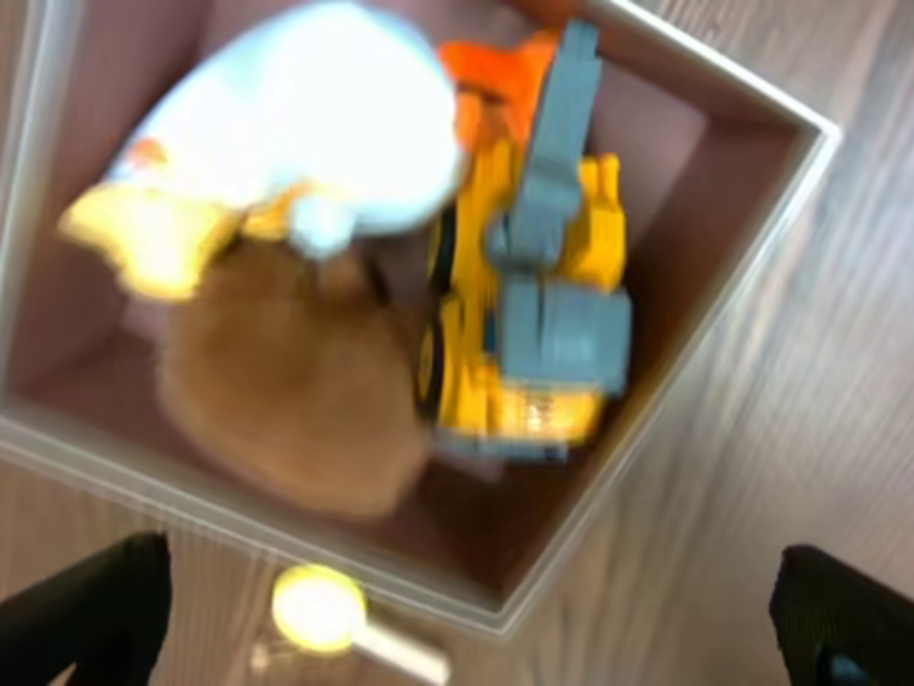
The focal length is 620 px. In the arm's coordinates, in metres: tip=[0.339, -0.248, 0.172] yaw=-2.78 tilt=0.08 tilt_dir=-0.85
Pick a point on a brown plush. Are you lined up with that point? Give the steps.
Brown plush: at (288, 351)
Going straight down, the gripper lands at: (483, 343)
Gap right in the image ≈ -0.066 m
Gap up in the image ≈ -0.014 m
Image right, in the arm's axes = (cos(yaw), sin(yaw)) = (cos(-2.78), sin(-2.78)) = (-0.935, -0.354)
Image up, in the arm's axes = (-sin(yaw), cos(yaw)) = (0.354, -0.935)
Move = gap right × image right + gap up × image up = -0.066 × (-0.935, -0.354) + (-0.014) × (0.354, -0.935) = (0.057, 0.036) m
New position = tip + move = (0.339, -0.248) + (0.057, 0.036) = (0.396, -0.212) m
Length of the move = √(0.057² + 0.036²) = 0.067 m
Lined up (within 0.02 m)? 0.067 ≥ 0.02, so no
